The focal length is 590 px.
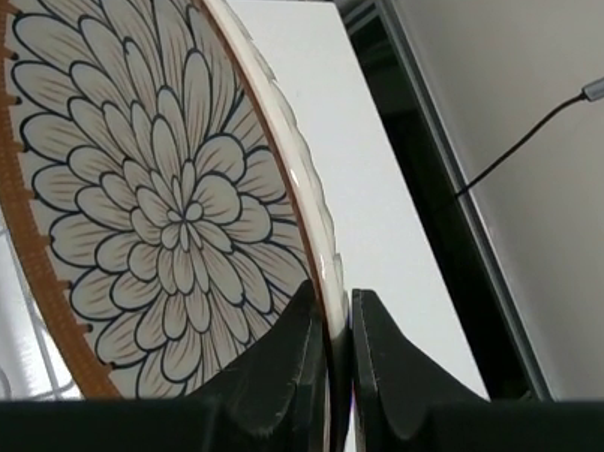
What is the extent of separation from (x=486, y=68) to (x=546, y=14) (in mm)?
99

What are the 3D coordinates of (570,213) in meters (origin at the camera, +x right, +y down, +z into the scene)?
(0.330, -0.016, 0.702)

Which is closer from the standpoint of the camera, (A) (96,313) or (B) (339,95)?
(A) (96,313)

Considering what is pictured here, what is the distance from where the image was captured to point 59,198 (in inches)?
9.20

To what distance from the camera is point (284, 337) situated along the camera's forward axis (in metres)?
0.106

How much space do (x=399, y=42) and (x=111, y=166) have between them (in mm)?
662

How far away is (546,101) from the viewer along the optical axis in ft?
2.267

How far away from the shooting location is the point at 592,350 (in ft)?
2.364

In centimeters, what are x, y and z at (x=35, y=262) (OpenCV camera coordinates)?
(-10.5, 1.4, 24.1)

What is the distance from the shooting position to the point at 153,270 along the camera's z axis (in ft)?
0.713

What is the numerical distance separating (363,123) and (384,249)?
13.1 centimetres

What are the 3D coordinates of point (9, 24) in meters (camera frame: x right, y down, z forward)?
(-0.098, -0.068, 0.202)

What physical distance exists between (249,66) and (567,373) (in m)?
0.766

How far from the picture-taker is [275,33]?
1.805 feet

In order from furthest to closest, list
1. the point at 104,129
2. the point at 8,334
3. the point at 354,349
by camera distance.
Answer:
the point at 8,334 > the point at 104,129 > the point at 354,349

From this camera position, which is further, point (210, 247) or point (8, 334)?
point (8, 334)

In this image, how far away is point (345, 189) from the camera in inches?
21.62

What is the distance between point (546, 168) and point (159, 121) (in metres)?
0.632

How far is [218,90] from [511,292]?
2.322ft

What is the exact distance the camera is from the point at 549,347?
76.5 centimetres

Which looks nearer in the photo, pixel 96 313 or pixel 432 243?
pixel 96 313

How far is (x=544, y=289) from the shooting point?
75.1 cm

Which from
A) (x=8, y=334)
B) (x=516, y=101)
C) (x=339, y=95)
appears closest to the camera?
(x=8, y=334)
